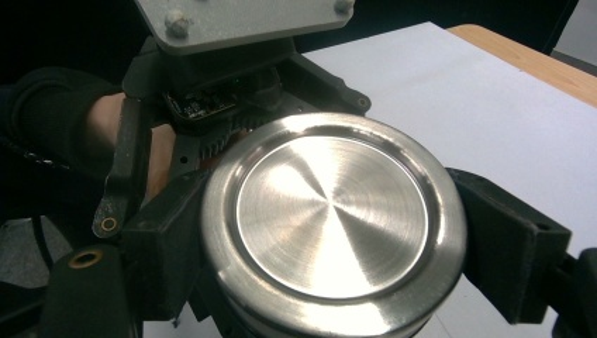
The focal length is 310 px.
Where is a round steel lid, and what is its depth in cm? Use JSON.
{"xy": [334, 227], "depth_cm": 7.3}
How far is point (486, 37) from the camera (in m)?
0.510
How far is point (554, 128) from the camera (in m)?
0.327
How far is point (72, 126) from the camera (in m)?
0.192
